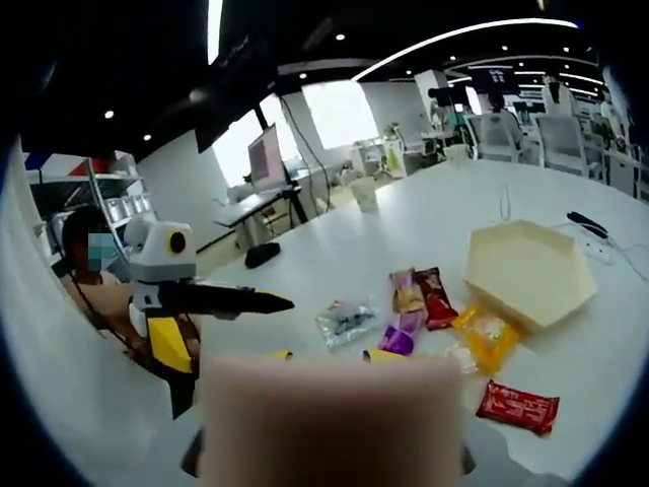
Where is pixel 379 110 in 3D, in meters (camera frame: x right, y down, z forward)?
(1.283, -3.561, 4.440)

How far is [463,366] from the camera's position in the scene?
138mm

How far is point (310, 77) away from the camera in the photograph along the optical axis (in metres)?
3.623

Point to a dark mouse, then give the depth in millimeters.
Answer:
[263, 253], 514 millimeters

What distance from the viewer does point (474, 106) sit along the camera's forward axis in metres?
3.217

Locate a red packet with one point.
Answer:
(519, 407)

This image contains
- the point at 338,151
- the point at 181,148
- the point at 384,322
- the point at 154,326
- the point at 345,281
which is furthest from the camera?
the point at 338,151

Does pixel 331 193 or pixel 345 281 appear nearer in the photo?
pixel 345 281

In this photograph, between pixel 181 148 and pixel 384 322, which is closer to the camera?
pixel 384 322

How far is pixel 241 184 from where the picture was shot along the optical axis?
259.9 cm

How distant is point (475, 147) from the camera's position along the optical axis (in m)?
1.500

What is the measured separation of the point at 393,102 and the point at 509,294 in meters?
6.010

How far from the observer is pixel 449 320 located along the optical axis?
0.197m

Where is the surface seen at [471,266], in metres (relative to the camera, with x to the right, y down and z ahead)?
(0.187, 0.019, 0.237)

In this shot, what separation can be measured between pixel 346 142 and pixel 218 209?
10.468ft

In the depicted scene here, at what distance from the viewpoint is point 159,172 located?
299.4 cm

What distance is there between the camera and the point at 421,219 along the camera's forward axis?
43.6 centimetres

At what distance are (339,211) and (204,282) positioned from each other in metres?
0.503

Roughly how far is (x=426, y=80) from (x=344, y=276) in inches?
247.57
